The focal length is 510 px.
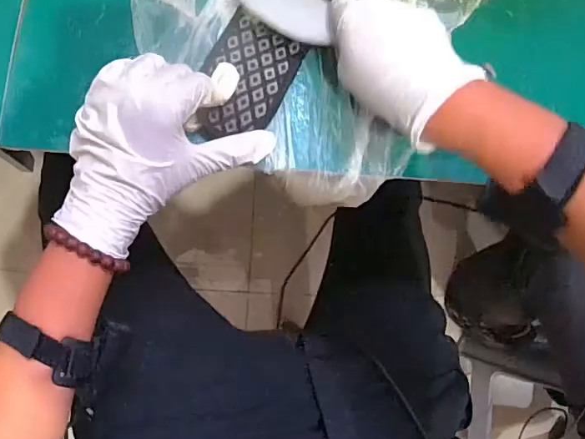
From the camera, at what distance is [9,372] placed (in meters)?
0.293

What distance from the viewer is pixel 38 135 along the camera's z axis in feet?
1.144

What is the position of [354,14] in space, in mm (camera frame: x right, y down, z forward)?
(48, -140, 337)

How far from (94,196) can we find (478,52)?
363mm

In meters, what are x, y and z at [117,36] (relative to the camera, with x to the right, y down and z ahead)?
(-0.135, -0.144, 0.369)

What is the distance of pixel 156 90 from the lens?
0.322 meters

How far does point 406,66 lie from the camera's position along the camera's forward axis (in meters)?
0.315

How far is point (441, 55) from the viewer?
1.081 ft

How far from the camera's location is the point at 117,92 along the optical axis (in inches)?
12.65

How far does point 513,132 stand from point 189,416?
363mm

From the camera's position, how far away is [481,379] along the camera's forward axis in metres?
1.078

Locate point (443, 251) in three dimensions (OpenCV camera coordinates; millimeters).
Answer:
(374, 84, 1225)

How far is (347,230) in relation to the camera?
2.634 ft

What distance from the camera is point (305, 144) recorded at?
0.393 meters

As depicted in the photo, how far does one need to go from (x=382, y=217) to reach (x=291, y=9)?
474 millimetres
